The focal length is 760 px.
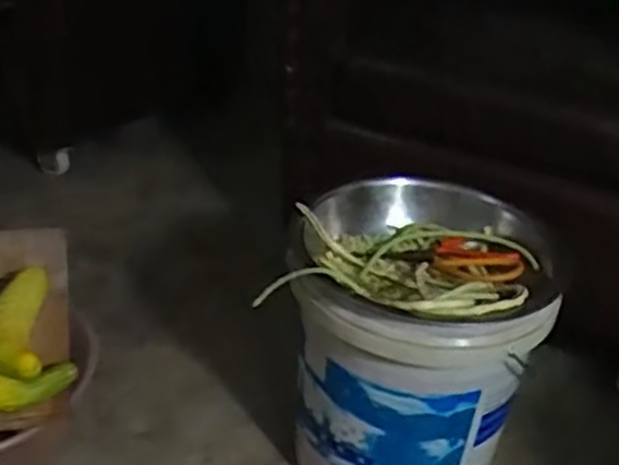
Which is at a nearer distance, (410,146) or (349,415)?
(349,415)

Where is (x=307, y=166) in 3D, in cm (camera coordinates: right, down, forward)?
(-0.3, -11.7, 135.1)

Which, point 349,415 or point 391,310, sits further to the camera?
point 349,415

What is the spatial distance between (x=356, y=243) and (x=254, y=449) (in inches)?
12.32

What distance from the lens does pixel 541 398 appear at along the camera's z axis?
1.12 meters

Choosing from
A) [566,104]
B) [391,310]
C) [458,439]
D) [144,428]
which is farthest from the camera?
[566,104]

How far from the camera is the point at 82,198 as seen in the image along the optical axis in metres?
1.43

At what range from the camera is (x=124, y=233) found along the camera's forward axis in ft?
4.51

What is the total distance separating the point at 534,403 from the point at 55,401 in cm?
67.1

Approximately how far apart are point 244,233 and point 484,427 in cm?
68.3

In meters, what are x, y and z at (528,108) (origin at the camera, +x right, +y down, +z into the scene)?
(0.345, -0.196, 1.216)

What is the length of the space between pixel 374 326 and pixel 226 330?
57.0 centimetres

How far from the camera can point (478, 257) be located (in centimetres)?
88.9

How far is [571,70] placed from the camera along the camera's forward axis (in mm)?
1222

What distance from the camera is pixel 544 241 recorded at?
0.85 meters

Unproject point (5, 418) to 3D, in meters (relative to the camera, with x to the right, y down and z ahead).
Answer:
(-0.332, 0.203, 0.825)

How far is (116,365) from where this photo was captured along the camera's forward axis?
111.3 cm

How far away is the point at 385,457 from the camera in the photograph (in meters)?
0.85

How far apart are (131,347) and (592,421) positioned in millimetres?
682

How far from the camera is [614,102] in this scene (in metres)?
1.21

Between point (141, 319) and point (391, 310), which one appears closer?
point (391, 310)

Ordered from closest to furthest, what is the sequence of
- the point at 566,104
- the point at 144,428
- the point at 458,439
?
1. the point at 458,439
2. the point at 144,428
3. the point at 566,104

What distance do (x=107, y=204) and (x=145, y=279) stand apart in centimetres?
21.8
